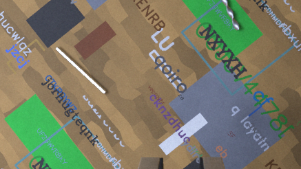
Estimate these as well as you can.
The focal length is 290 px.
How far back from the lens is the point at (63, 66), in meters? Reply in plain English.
The camera sees the point at (63, 66) at a depth of 0.220 m.
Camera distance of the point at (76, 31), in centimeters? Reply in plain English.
From where the picture was taken, the point at (76, 31) is about 21.8 cm away.
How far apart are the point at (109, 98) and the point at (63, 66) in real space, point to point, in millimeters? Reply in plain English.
Between the point at (109, 98) and the point at (63, 66), the distance is 41 mm.
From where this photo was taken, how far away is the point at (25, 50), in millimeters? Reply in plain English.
The point at (25, 50) is at a depth of 223 mm.
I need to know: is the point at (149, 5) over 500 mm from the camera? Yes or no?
no
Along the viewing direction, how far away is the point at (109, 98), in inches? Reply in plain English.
Along the camera's viewing axis, the point at (109, 98) is 8.6 in out.
